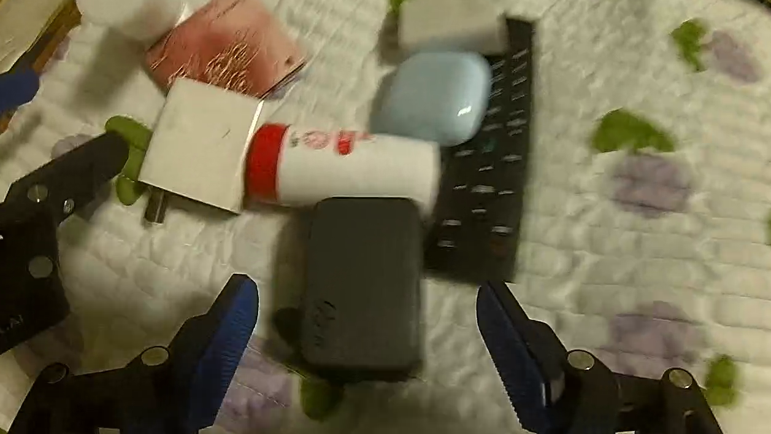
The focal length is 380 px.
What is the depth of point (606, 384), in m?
0.061
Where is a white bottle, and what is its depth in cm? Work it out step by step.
Pixel: (295, 164)
Endpoints: (247, 161), (438, 178)
Span in pixels = √((438 - 247)² + (178 - 161)²) = 192 px
Physical span ≈ 7.8 cm
Depth = focal length × physical span / span in pixels = 380 × 7.8 / 192 = 15.4 cm
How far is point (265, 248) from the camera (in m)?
0.157
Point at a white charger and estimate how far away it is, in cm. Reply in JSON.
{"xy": [459, 20], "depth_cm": 17.8}
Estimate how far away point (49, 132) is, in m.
0.159
